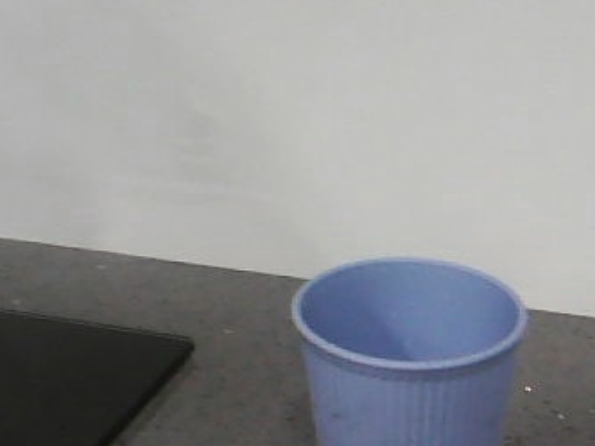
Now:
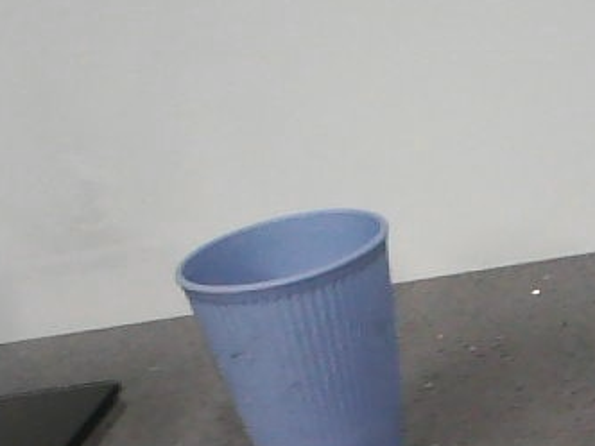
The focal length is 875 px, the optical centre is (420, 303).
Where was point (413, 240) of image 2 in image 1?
[516, 267]
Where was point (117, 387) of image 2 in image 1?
[190, 346]
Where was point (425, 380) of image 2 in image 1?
[507, 441]
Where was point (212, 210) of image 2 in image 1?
[326, 179]
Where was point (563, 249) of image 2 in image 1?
out of view
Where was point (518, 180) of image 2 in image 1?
out of view
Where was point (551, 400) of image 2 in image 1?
out of view
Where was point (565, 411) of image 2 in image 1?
out of view
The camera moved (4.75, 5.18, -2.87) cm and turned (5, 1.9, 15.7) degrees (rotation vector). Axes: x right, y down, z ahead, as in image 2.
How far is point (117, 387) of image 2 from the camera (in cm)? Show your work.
In image 1: (190, 346)
Lens distortion: small
With the camera's turn undone = (190, 346) rotated by (-5, -1.9, -15.7) degrees = (187, 489)
Shift in y = 489 - 387 = 102 px
Pixels from centre = 489 - 303 = 186 px
Depth = (focal length * move down - pixels from centre * move ahead) / shift = (875 * 5.18 - 186 * (-2.87)) / 102 = (4532.5 - (-533.82)) / 102 = 5066.32 / 102 = 49.7 cm
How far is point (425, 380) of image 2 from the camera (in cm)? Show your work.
In image 1: (507, 441)
Lens distortion: small
With the camera's turn undone = (507, 441) rotated by (-5, -1.9, -15.7) degrees = (524, 494)
Shift in y = 494 - 380 = 114 px
Pixels from centre = 494 - 303 = 191 px
Depth = (focal length * move down - pixels from centre * move ahead) / shift = (875 * 5.18 - 191 * (-2.87)) / 114 = (4532.5 - (-548.17)) / 114 = 5080.67 / 114 = 44.6 cm
